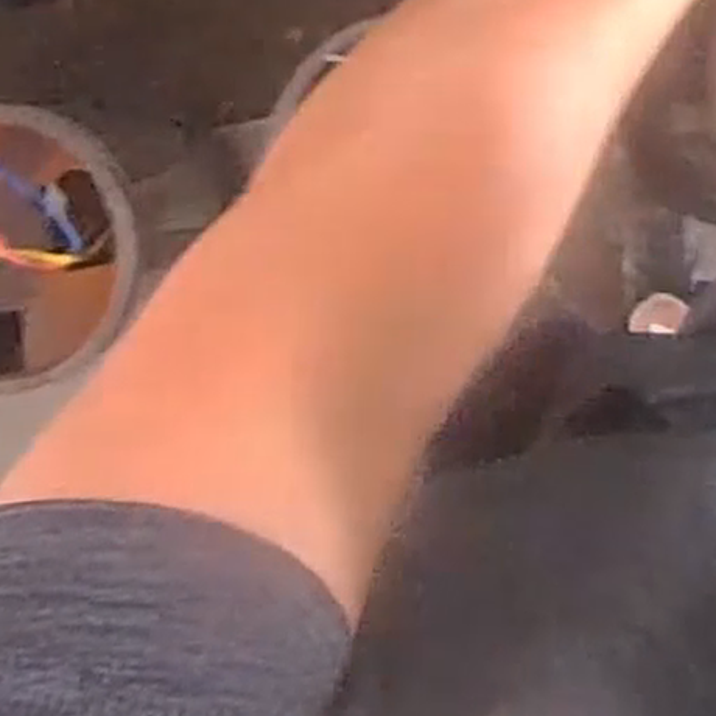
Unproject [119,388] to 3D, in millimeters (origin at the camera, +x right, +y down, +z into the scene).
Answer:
(-58, 7, 293)

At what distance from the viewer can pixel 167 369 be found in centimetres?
29.2

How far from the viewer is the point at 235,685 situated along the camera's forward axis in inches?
10.20

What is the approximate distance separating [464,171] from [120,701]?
161 millimetres

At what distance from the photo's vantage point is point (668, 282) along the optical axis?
1348 millimetres

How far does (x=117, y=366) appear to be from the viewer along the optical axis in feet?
0.970

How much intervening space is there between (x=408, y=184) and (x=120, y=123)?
398 millimetres

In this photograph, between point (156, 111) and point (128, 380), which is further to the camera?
point (156, 111)

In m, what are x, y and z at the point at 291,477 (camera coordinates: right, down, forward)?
(-0.016, 0.029, 0.296)

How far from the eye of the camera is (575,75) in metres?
0.348

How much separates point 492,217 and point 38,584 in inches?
5.98

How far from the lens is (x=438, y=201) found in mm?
319

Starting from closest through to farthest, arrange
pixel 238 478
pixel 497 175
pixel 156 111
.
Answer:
pixel 238 478 < pixel 497 175 < pixel 156 111

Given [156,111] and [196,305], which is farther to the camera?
[156,111]

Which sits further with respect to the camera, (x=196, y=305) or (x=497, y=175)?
(x=497, y=175)

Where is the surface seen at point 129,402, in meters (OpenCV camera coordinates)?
(-0.055, 0.010, 0.292)

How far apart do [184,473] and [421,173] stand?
10.2 cm

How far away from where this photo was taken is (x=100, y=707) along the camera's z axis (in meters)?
0.247

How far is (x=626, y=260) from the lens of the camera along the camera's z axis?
1349 millimetres

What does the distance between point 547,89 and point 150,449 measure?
6.07 inches

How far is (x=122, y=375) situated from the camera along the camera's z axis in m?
0.294

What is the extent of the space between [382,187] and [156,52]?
1.268ft

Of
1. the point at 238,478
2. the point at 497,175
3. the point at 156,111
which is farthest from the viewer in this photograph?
the point at 156,111
